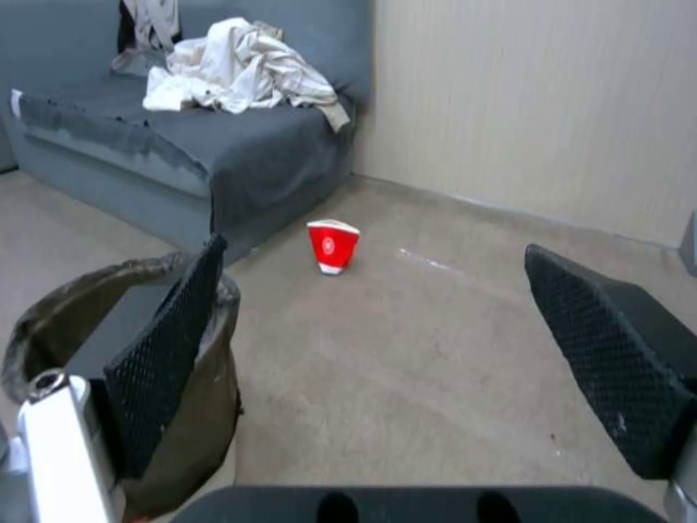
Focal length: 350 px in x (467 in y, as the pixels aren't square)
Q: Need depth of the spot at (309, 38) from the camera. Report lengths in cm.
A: About 130.0 cm.
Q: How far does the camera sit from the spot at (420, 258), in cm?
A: Somewhere near 109.1 cm.
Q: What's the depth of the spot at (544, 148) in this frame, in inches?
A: Its depth is about 47.2 in.
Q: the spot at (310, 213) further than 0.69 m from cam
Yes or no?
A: Yes.
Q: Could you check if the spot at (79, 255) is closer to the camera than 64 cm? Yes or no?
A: No.
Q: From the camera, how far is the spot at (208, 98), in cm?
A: Depth: 115.4 cm.
